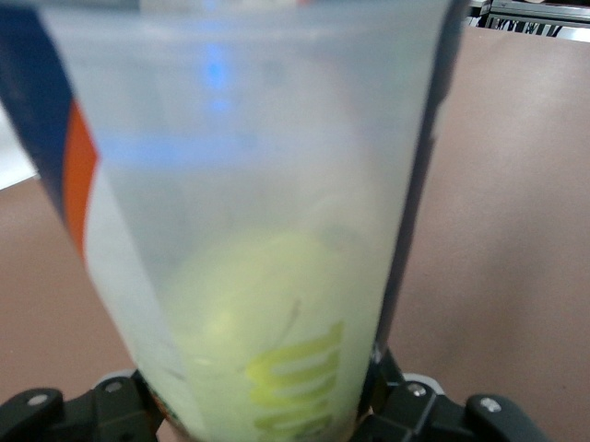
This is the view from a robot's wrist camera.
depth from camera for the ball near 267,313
72 mm
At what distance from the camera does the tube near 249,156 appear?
57 mm
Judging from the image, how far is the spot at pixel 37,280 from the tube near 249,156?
288 mm
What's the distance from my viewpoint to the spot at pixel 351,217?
69 mm
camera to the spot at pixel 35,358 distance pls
219 mm
